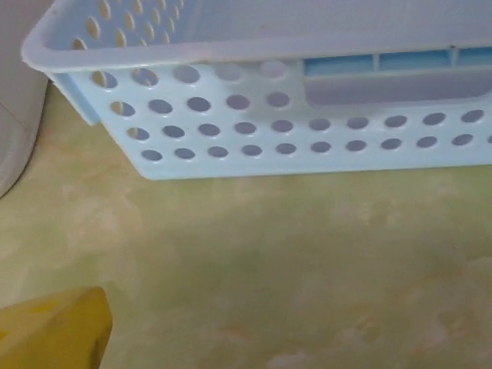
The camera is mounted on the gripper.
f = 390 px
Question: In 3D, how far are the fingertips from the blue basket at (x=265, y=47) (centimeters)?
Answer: 7.2 cm.

